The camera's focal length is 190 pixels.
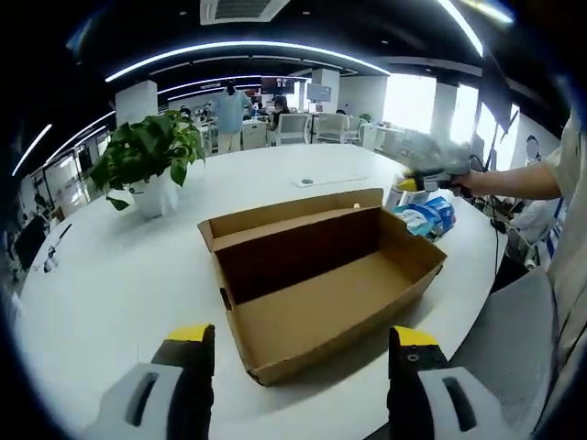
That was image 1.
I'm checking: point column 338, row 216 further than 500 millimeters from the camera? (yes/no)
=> No
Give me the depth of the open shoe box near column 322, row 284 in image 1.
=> Roughly 299 millimeters
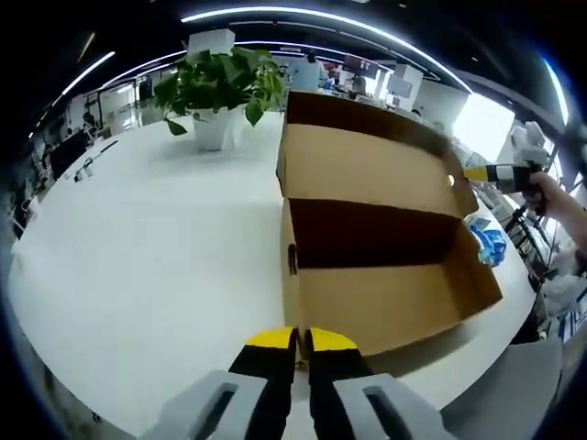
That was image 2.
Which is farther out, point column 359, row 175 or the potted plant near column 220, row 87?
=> The potted plant near column 220, row 87
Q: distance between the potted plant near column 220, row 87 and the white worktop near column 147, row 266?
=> Roughly 368 millimeters
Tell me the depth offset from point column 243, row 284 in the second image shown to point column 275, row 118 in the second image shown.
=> Roughly 521 millimeters
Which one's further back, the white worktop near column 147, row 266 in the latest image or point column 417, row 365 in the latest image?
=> The white worktop near column 147, row 266 in the latest image
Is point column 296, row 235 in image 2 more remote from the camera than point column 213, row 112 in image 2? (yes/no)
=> No
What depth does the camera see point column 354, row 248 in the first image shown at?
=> Roughly 346 millimeters
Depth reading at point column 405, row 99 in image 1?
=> Roughly 3365 millimeters
